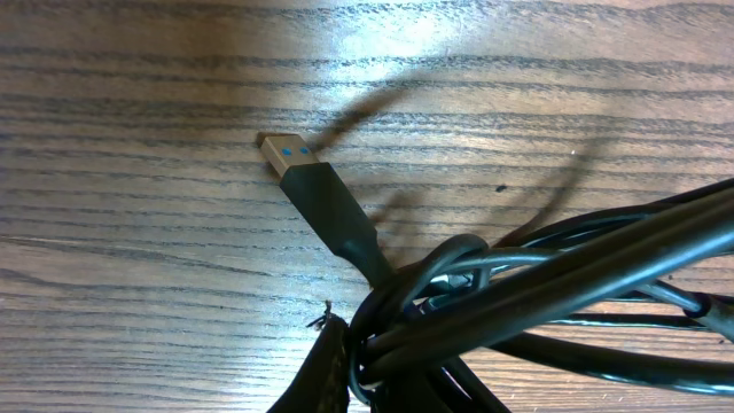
Pixel 166,228 appears at a camera distance of four inches.
The actual distance between pixel 367,91 and pixel 227,333 is close to four inches.
Straight-line distance, pixel 281,247 to pixel 146,376: three inches.
Pixel 227,333 sits five inches from the camera.
Looking through the camera, pixel 281,247 is about five inches away.
Relative to the camera, pixel 367,91 sits at a depth of four inches.
Looking at pixel 146,376 and pixel 161,69, what sits nearer the lens is pixel 161,69.
From where the picture was taken, pixel 384,124 is about four inches away.
